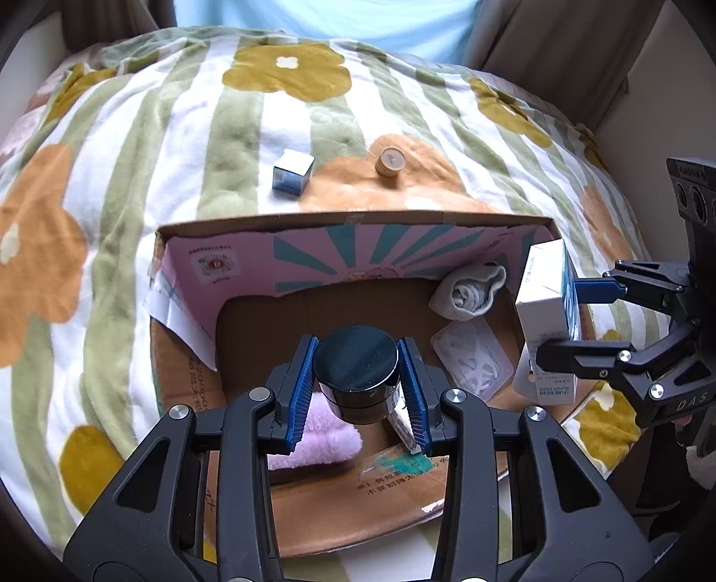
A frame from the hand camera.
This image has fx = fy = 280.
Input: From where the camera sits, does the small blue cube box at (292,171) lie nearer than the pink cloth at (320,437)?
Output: No.
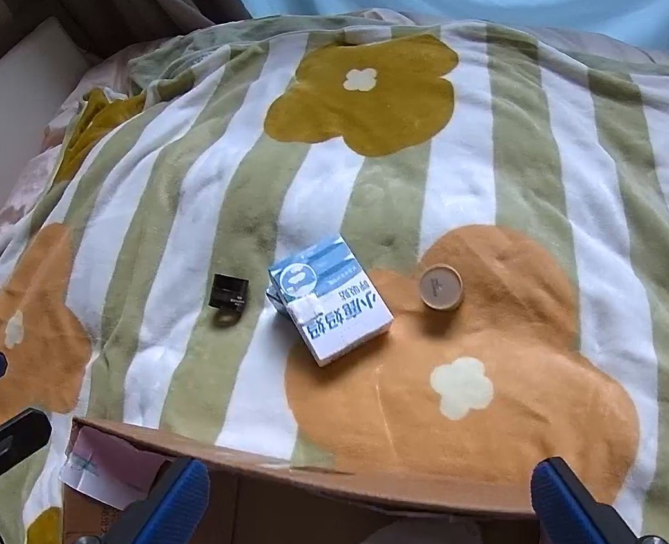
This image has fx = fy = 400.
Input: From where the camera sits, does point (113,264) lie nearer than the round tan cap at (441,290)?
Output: No.
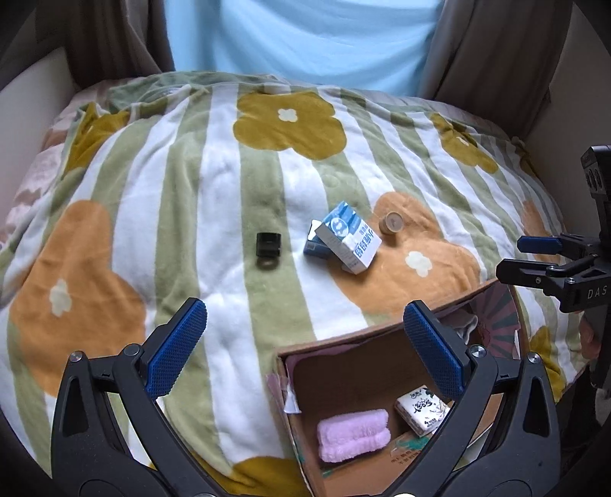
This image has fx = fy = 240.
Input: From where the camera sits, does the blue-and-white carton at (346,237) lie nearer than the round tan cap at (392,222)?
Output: Yes.
